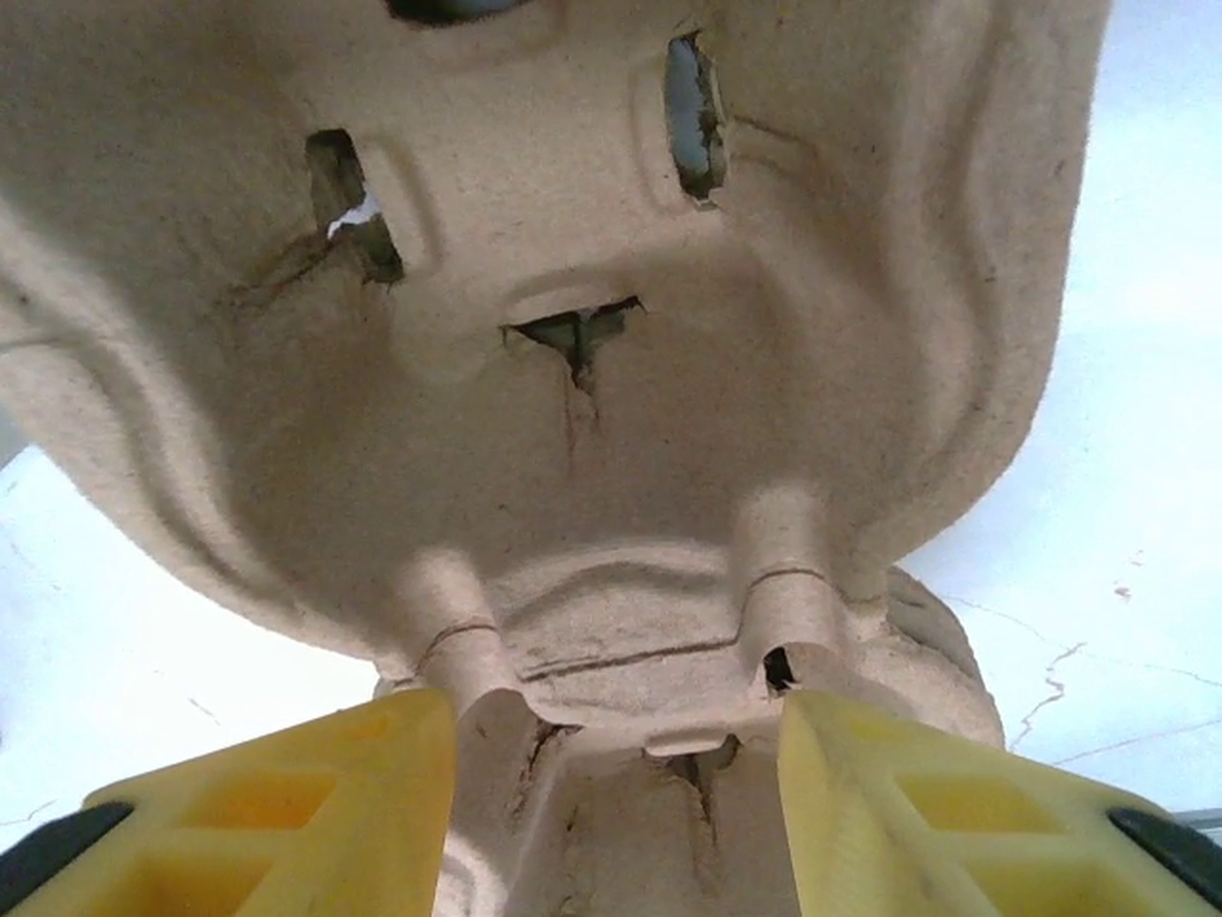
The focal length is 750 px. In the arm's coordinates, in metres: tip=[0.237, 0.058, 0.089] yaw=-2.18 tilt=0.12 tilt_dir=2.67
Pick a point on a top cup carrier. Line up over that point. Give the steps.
Top cup carrier: pixel (573, 287)
Spot straight below the gripper: (616, 673)
Offset right in the image ≈ -0.007 m
Offset up in the image ≈ 0.036 m
Image right, in the arm's axes = (cos(yaw), sin(yaw)) = (cos(-2.18), sin(-2.18)) = (-0.572, -0.820)
Image up, in the arm's axes = (-sin(yaw), cos(yaw)) = (0.820, -0.572)
Move = offset right × image right + offset up × image up = -0.007 × (-0.572, -0.820) + 0.036 × (0.820, -0.572) = (0.034, -0.015) m
Target = tip + move = (0.237, 0.058) + (0.034, -0.015) = (0.271, 0.043) m
Distance to move = √(0.034² + (-0.015)²) = 0.037 m
Lined up before the move (within 0.02 m)? 0.037 ≥ 0.02, so no
